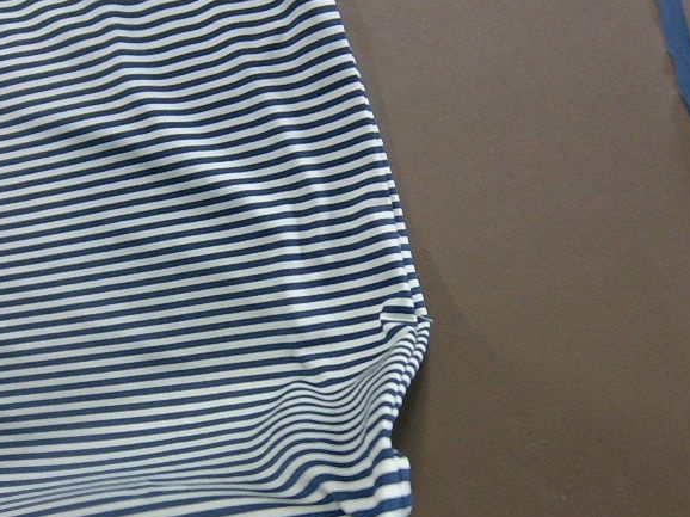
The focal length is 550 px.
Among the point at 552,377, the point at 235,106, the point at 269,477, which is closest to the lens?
the point at 269,477

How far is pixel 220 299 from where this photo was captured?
0.795ft

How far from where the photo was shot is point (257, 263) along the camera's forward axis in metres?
0.240

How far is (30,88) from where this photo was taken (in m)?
0.260

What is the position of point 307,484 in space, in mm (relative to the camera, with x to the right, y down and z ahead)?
(-13, 79, 192)

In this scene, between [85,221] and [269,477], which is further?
[85,221]

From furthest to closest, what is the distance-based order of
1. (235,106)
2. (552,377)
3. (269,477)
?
(235,106) → (552,377) → (269,477)

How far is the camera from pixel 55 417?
25.3cm

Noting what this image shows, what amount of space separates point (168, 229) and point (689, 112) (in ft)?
0.731

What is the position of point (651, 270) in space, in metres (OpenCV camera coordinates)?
(0.123, 0.005, 0.224)

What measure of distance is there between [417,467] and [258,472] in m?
0.069

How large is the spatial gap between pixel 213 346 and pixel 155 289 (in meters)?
0.037

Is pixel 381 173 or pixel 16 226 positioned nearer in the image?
pixel 381 173

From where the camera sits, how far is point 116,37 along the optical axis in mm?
252

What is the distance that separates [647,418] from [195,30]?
0.256 metres

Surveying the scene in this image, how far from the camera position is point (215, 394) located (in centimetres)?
24.4

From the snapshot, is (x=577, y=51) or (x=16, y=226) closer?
(x=577, y=51)

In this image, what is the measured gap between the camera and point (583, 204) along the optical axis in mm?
228

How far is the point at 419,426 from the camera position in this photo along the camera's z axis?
235mm

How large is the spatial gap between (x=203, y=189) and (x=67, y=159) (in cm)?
7.0

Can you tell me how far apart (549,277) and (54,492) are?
0.747 ft

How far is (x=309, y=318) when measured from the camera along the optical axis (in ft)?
0.775

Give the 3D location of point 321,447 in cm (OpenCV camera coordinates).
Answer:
(-0.8, 6.8, 19.9)
